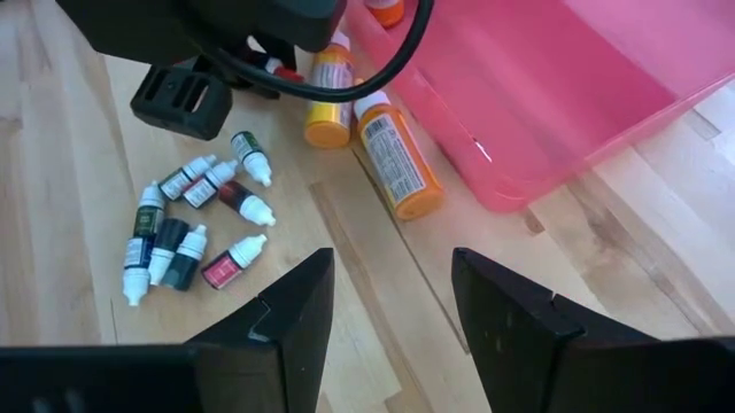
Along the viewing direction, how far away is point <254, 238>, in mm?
264 millimeters
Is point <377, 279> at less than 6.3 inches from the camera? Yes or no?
No
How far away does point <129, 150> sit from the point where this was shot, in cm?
32.4 centimeters
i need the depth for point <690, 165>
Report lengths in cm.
25.2 centimeters
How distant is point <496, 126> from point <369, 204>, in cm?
11.4 centimeters
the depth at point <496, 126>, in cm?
28.3 centimeters
